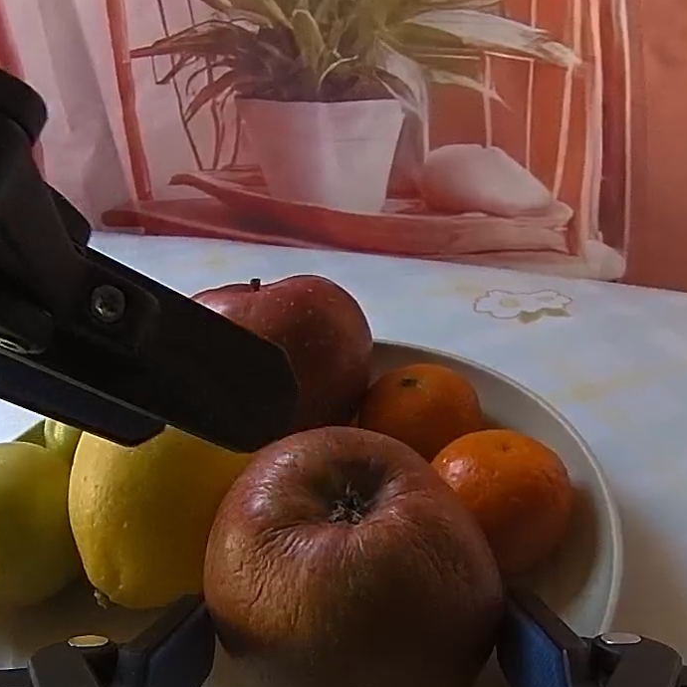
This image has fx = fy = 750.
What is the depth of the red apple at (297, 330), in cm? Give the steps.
Physical size ≈ 4.9 cm
Opposite edges: (263, 283), (356, 411)
Apparent size = √((356 - 263)² + (411 - 283)²) = 158 px
Depth = focal length · physical size / apparent size = 750 · 4.9 / 158 = 23.3 cm
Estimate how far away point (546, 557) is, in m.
0.184
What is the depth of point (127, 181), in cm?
63.9
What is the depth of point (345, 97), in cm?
48.3
